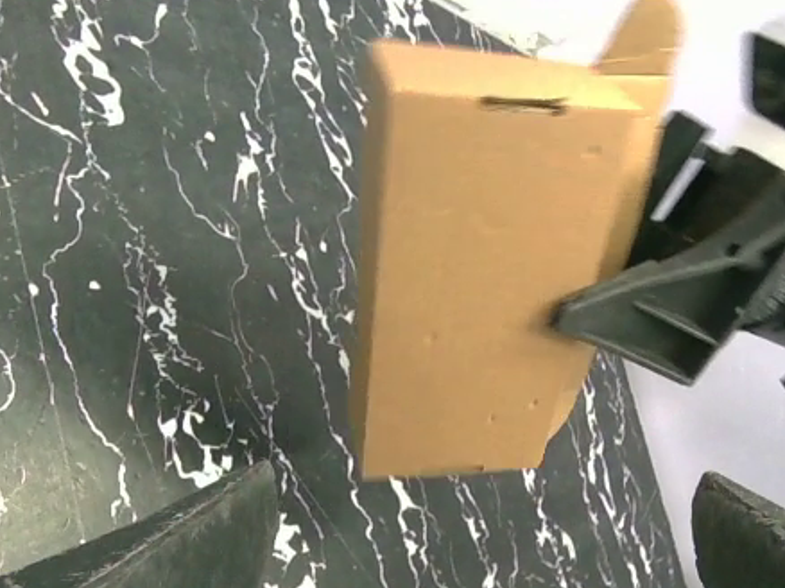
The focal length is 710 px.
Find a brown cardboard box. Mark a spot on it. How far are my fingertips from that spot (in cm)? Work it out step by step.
Where the fingertips would meet: at (480, 490), depth: about 14.9 cm
Brown cardboard box: at (508, 164), depth: about 25.2 cm
Forward = object depth - fingertip depth = 25.2 - 14.9 = 10.3 cm
Right of the fingertips: about 0.9 cm
Down from the fingertips: about -10.4 cm
Distance = sqrt(forward^2 + right^2 + down^2) = sqrt(10.3^2 + 0.9^2 + (-10.4)^2) = 14.7 cm
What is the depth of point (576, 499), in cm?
62.5
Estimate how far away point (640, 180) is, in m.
0.301
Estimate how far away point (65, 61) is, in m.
0.340
